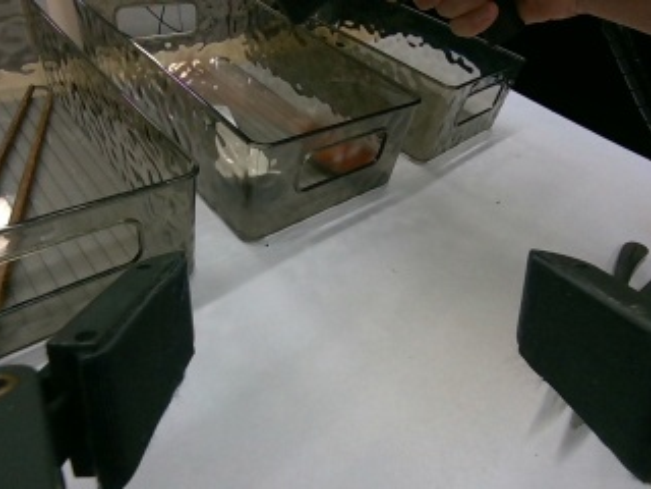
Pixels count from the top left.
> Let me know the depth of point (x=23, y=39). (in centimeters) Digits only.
34.7
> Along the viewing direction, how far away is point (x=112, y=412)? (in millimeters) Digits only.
65
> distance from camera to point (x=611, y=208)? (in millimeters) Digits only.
421
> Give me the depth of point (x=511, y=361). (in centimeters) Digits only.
26.9
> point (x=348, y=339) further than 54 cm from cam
Nope.
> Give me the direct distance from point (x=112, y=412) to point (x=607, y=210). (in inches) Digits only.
18.4
